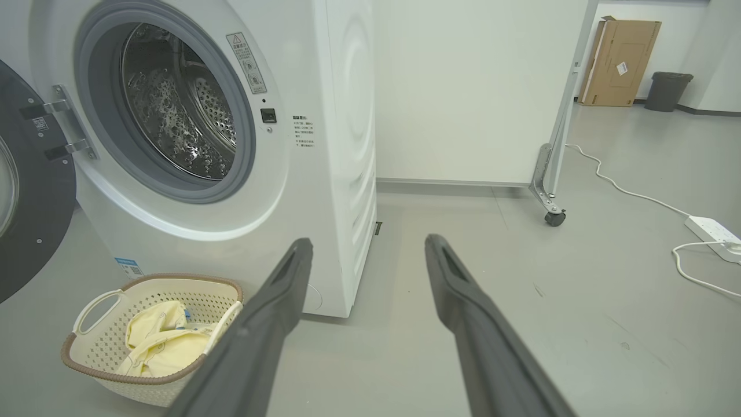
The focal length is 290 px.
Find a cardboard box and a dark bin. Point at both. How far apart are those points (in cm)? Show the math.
Cardboard box: pixel (619, 60), depth ≈ 234.9 cm
Dark bin: pixel (666, 89), depth ≈ 237.5 cm
Difference in the image plane ≈ 50.5 cm
Depth difference = 237.5 − 234.9 = 2.6 cm
Distance = √(difference in the image plane² + depth difference²) = √(50.5² + 2.6²) = 50.6 cm
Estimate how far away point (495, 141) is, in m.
1.03
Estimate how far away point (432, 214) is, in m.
1.06
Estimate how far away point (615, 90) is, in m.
2.47
